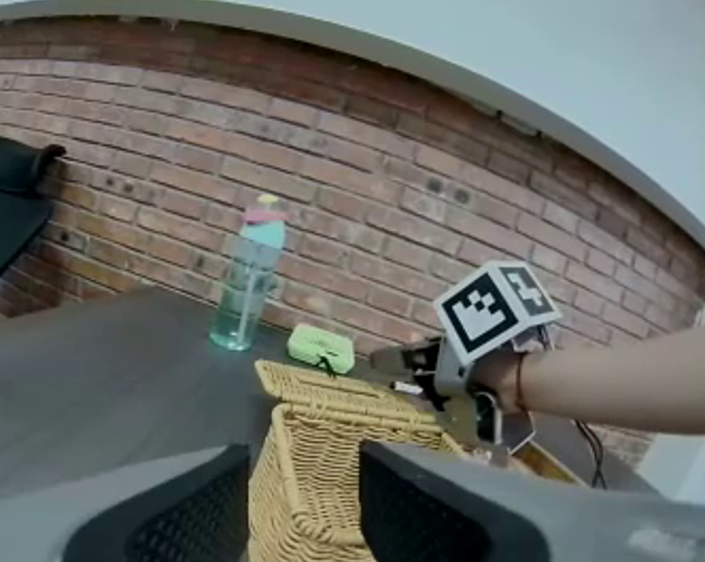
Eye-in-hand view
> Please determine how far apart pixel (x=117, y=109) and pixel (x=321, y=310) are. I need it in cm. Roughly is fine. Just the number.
78
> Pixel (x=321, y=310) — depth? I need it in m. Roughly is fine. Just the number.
0.76
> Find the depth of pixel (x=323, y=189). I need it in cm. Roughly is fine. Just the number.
74
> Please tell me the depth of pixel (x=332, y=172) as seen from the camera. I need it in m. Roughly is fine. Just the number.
0.74
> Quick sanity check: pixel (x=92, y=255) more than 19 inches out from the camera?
yes
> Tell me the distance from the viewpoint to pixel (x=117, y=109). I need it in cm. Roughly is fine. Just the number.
68
